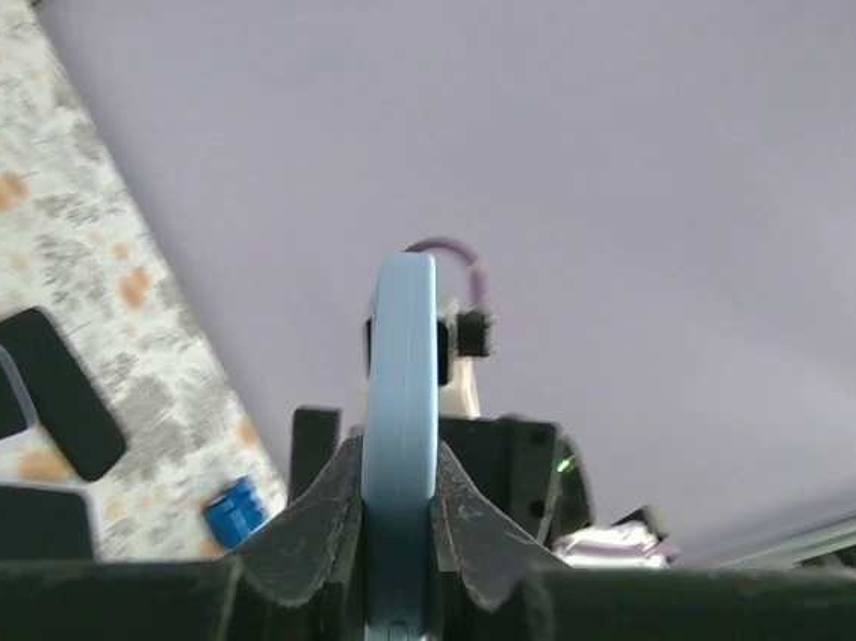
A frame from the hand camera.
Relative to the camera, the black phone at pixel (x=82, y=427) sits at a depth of 55.5 cm.
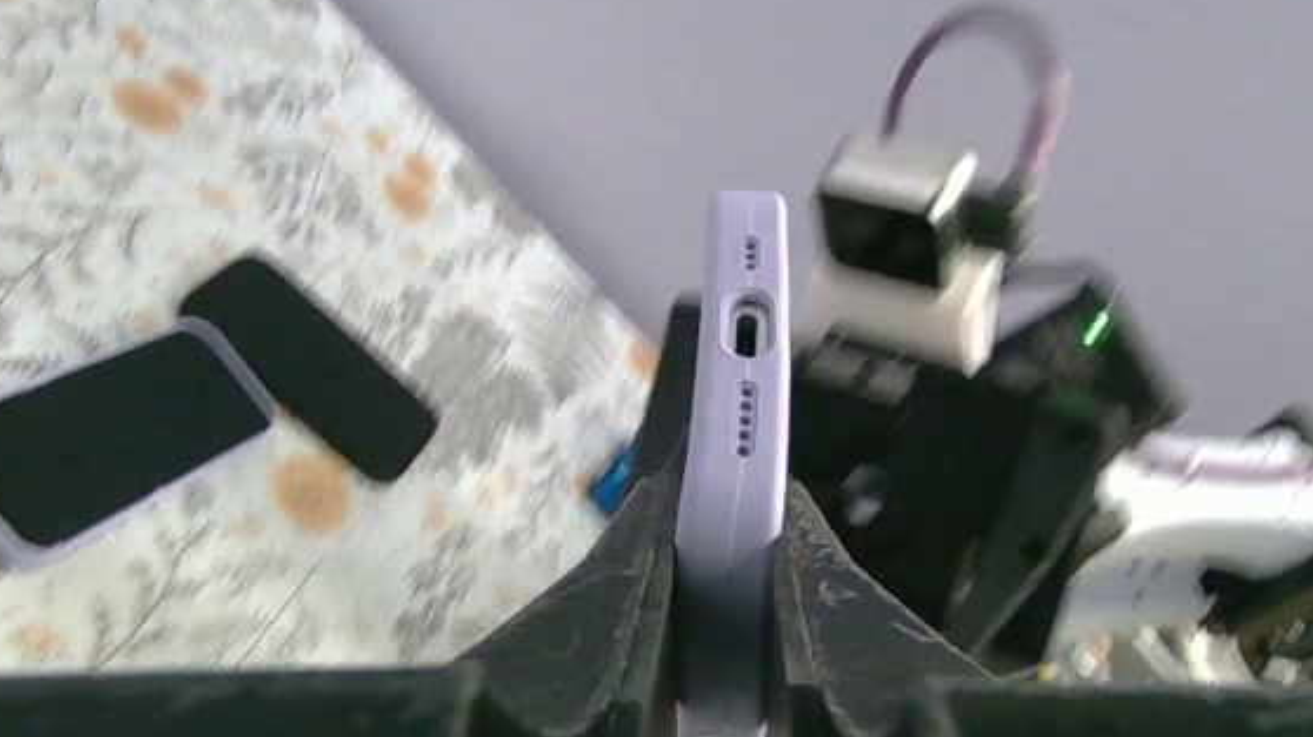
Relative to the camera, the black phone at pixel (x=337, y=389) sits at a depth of 58.2 cm.
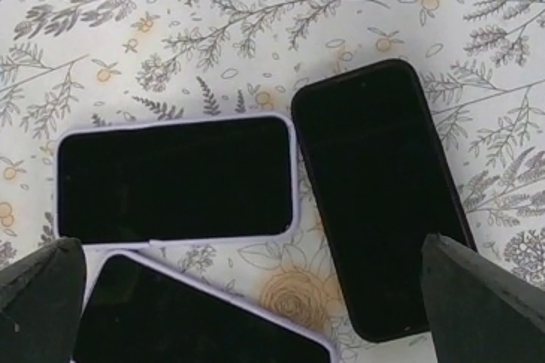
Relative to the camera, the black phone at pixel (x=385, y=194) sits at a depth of 35.9 cm.
